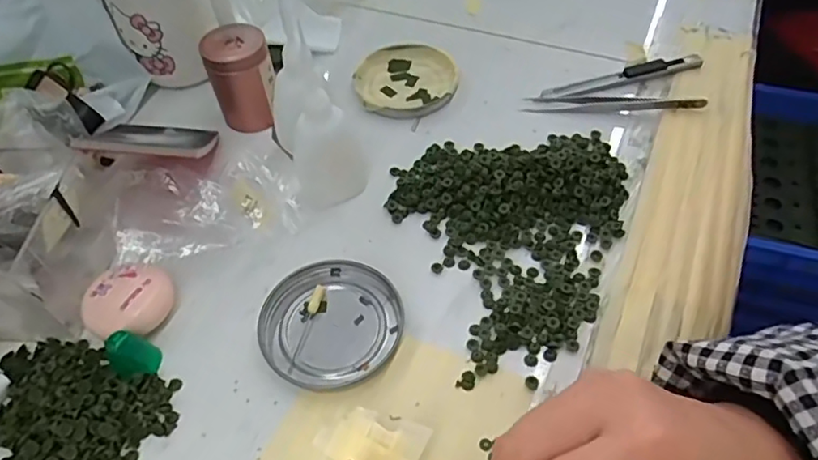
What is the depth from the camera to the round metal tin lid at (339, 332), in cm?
33.8
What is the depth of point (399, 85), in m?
0.46
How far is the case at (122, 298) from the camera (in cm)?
33.9
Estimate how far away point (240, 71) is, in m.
0.41
